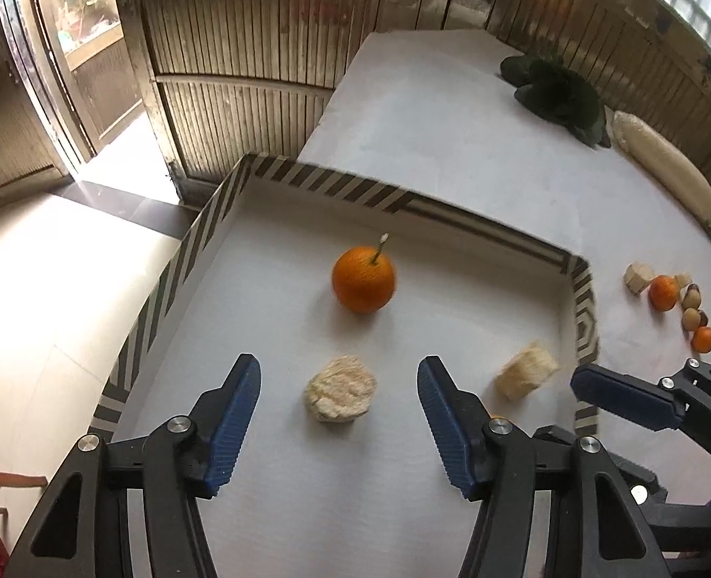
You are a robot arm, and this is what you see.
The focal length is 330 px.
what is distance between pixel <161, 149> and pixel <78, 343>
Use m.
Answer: 0.76 m
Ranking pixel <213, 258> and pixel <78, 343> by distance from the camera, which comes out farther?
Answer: Pixel <78, 343>
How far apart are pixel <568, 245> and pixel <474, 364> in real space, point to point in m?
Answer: 0.14 m
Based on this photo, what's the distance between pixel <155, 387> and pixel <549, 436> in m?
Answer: 0.17 m
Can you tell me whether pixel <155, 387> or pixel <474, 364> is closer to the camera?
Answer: Pixel <155, 387>
